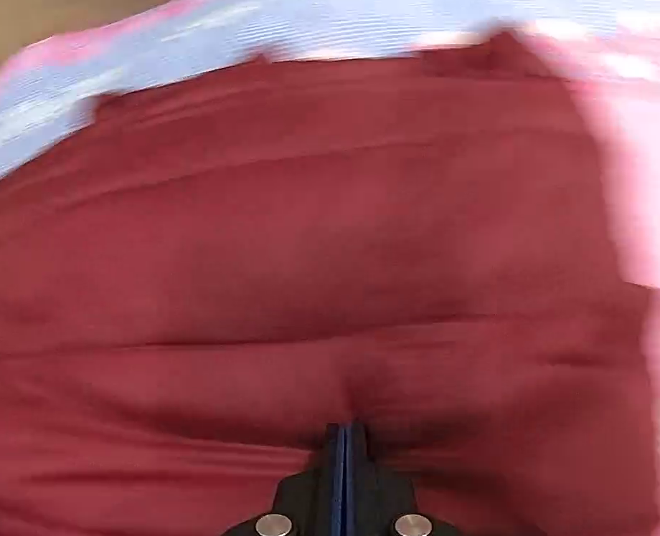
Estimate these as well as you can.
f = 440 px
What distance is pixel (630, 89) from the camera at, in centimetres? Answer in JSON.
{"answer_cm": 24.1}
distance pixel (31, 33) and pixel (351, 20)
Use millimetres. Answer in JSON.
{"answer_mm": 523}
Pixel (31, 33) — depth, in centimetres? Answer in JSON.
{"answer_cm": 50.0}
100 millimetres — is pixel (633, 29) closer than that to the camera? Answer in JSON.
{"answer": false}
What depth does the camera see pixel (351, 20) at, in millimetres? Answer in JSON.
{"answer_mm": 354}
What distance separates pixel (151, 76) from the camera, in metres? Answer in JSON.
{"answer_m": 0.402}
